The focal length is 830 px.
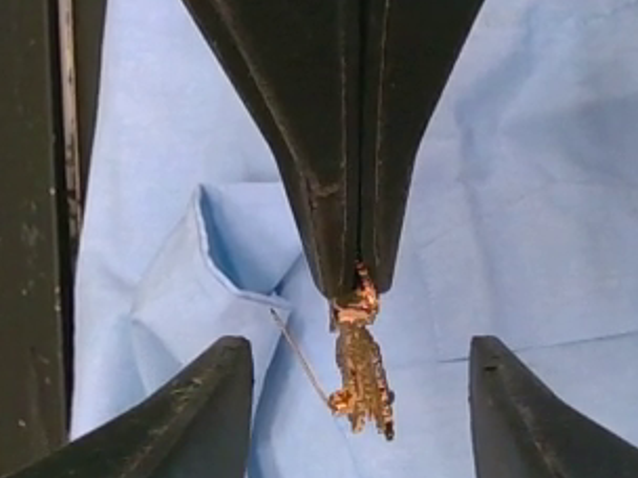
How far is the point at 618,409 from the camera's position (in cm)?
28.6

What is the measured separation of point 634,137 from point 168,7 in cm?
21.9

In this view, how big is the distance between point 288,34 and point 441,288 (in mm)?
221

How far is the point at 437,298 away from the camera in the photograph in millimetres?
313

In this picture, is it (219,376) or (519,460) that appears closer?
(519,460)

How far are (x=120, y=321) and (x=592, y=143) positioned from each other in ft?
0.678

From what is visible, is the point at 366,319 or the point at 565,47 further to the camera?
the point at 565,47

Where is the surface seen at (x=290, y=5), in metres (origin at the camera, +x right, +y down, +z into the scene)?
(-0.003, -0.027, 0.098)

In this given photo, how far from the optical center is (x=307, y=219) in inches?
5.45

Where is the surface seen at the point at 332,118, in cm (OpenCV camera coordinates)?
(0.2, -1.7, 11.5)

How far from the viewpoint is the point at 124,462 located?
0.091 metres

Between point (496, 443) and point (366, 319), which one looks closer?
point (496, 443)

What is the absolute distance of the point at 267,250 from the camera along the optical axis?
33.0cm

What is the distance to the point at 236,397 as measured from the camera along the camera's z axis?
5.19 inches

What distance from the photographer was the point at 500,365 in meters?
0.124

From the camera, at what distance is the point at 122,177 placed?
0.391 meters

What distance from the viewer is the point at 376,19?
10.5 cm

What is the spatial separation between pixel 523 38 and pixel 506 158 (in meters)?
0.045

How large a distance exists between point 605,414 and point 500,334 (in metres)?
0.047

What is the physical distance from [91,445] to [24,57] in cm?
36.5

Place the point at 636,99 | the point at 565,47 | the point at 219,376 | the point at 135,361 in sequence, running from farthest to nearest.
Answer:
the point at 135,361 > the point at 565,47 > the point at 636,99 > the point at 219,376

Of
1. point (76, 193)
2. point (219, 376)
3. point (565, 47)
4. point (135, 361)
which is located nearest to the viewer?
point (219, 376)

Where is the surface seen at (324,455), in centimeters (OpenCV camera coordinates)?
(0.3, 8.7, 33.0)
